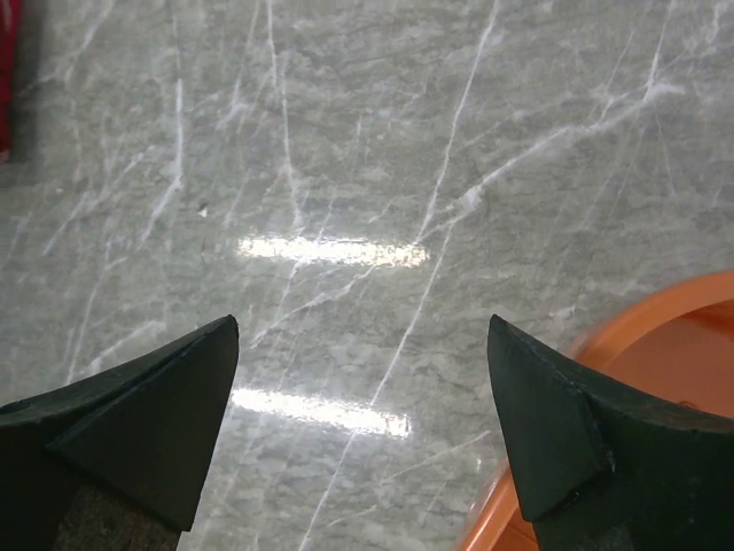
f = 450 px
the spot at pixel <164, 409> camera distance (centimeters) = 10
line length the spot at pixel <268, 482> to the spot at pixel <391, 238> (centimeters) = 22
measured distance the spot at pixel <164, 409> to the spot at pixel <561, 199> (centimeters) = 29
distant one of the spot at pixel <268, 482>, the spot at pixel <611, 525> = spot at pixel <268, 482>
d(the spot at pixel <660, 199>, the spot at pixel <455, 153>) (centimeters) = 14
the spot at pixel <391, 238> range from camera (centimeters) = 35
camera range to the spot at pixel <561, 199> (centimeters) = 31
